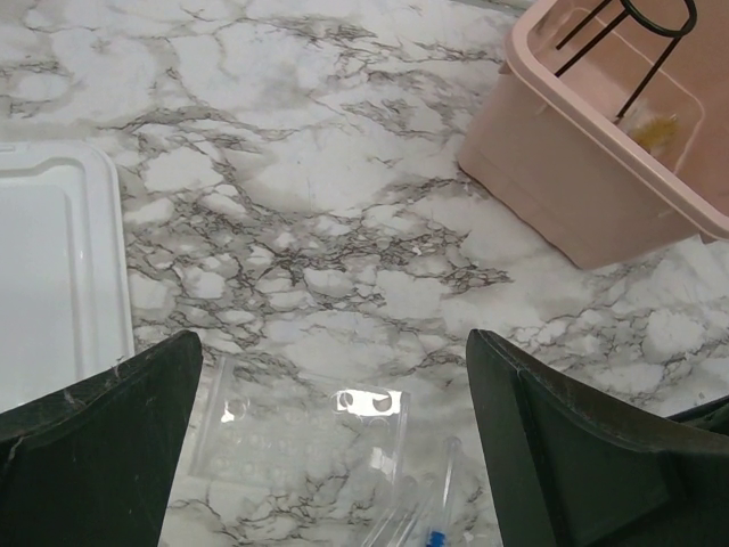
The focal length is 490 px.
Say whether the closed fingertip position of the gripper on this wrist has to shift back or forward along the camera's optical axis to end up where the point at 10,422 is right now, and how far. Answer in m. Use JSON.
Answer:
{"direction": "back", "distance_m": 0.070}

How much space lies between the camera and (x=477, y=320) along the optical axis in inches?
16.33

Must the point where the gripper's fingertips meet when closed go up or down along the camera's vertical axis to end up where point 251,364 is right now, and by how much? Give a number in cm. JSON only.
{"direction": "down", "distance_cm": 4.5}

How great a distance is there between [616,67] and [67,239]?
0.57 m

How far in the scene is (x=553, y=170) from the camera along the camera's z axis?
0.38m

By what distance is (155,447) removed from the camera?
0.367ft

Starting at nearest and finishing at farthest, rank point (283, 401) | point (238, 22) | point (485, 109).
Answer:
point (283, 401), point (485, 109), point (238, 22)

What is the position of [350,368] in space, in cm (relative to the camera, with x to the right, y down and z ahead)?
(-1.1, 7.2, 37.1)

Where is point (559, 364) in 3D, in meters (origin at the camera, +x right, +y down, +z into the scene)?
(0.167, 0.078, 0.422)

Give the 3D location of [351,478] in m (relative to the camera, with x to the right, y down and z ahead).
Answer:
(-0.009, 0.144, 0.345)

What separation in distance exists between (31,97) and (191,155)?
0.418ft

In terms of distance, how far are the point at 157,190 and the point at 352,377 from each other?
207mm

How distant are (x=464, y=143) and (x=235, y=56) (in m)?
0.22

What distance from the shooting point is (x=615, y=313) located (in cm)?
45.7

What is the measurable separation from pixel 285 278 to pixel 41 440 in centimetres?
31.2

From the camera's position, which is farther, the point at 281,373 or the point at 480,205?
the point at 480,205

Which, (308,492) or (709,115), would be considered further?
(709,115)

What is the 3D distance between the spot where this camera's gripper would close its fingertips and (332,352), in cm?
22.7

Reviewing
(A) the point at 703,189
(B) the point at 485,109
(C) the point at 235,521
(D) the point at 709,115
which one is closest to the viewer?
(C) the point at 235,521

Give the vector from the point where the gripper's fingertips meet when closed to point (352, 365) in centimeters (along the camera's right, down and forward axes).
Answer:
(-0.1, 4.9, 22.4)

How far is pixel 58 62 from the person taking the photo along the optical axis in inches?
15.51

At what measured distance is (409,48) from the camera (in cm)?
50.3

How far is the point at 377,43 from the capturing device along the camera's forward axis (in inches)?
19.42

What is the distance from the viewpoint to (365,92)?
46.7cm

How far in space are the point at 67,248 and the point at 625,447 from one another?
0.36 meters

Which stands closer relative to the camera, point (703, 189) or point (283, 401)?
point (283, 401)

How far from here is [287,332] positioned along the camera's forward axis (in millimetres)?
368
